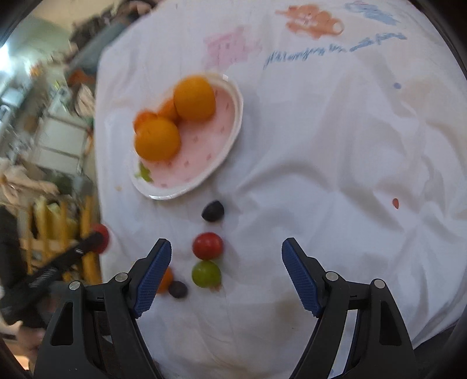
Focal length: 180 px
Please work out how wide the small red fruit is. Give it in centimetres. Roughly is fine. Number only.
3

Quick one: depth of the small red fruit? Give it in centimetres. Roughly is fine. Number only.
17

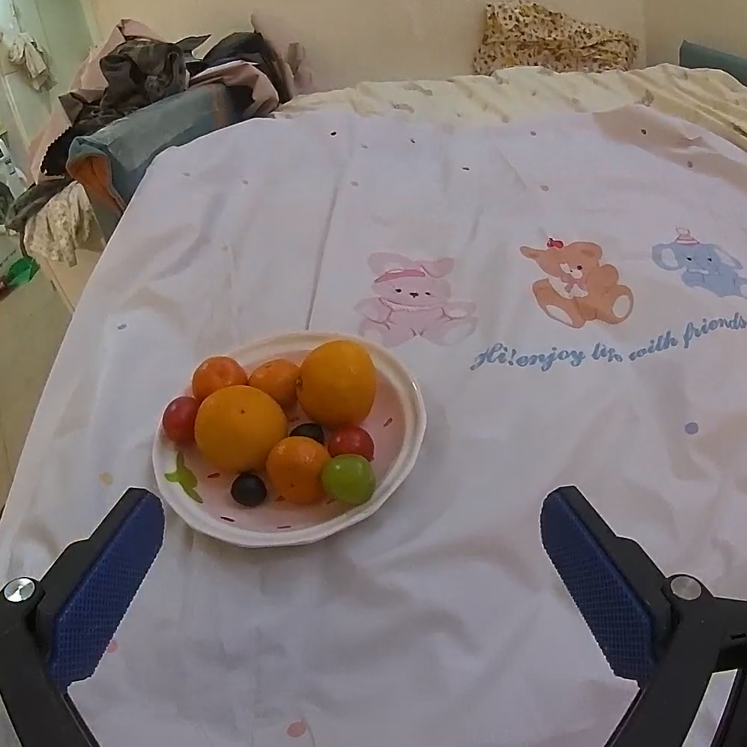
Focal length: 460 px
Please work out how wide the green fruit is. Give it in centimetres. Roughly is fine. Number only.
3

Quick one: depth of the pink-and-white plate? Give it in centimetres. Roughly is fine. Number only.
32

